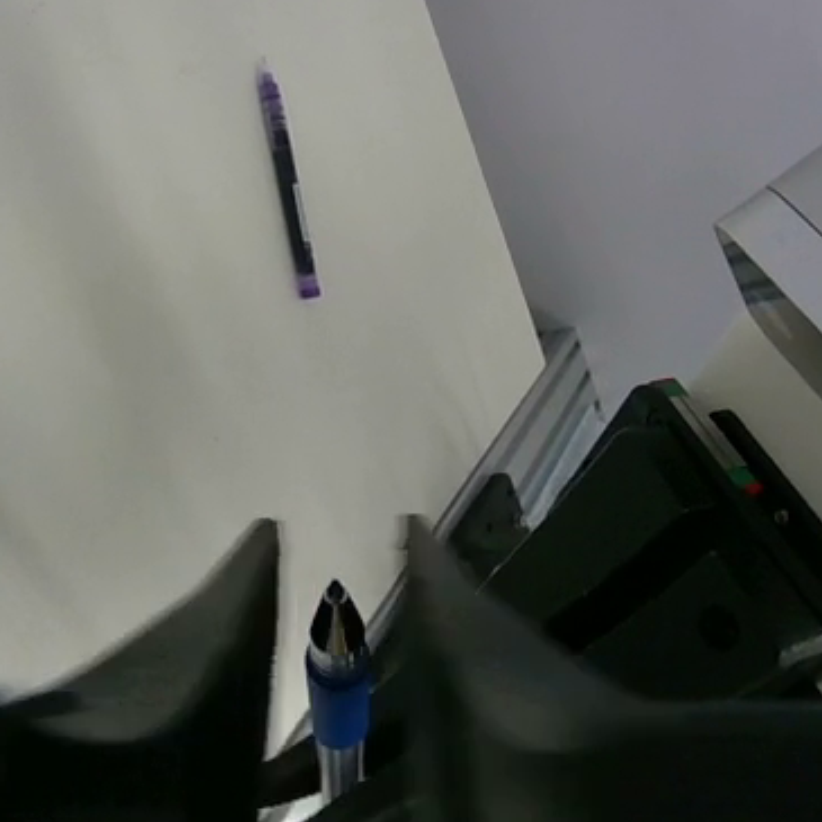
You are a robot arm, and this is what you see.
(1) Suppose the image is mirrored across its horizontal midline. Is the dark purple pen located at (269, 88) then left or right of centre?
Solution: left
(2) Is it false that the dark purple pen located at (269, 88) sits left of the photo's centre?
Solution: no
